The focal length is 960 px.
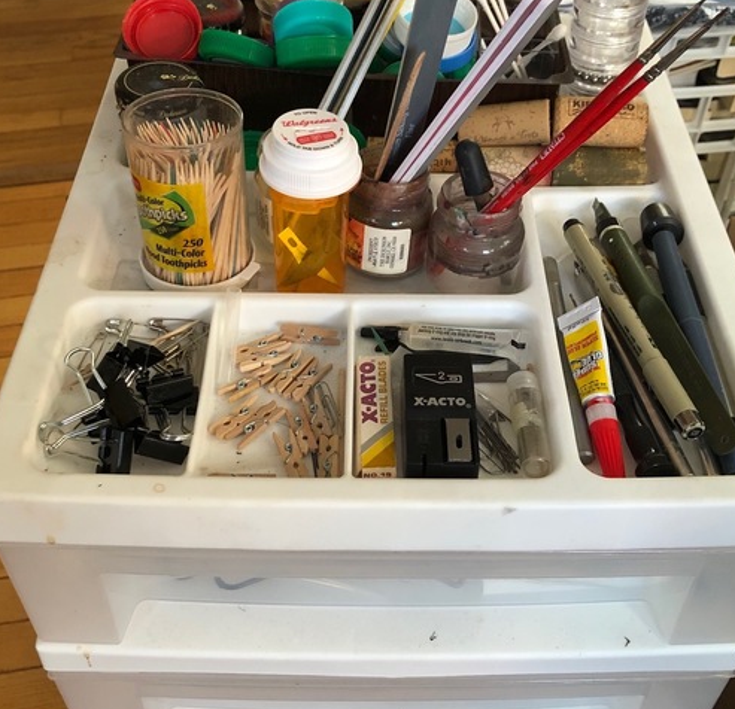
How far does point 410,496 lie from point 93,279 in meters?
0.30

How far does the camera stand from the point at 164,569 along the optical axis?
1.96 ft

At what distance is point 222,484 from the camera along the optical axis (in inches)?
21.6

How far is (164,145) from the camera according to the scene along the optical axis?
62 centimetres

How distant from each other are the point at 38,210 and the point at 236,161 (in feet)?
3.63

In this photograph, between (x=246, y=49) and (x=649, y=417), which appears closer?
(x=649, y=417)

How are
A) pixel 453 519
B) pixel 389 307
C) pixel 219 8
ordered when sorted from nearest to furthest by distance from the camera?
pixel 453 519 < pixel 389 307 < pixel 219 8

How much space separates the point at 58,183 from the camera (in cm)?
169

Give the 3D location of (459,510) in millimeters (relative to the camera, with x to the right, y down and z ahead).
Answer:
(52, 87, 537)

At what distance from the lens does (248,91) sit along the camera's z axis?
29.2 inches

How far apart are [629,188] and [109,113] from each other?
429mm

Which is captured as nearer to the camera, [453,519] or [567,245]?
[453,519]

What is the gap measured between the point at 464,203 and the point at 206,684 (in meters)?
0.39

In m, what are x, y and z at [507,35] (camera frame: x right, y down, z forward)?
(0.08, -0.19, 0.57)

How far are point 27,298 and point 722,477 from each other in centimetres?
119

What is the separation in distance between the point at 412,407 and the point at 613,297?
0.56ft

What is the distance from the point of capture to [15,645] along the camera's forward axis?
1102 millimetres

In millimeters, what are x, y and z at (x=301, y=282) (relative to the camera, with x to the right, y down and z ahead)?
(-47, -51, 682)

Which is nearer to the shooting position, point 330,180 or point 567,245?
point 330,180

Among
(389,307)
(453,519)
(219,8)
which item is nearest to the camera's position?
(453,519)

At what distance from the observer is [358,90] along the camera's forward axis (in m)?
0.71

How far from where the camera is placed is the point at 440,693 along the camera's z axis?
2.29 feet

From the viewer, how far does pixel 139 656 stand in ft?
2.14
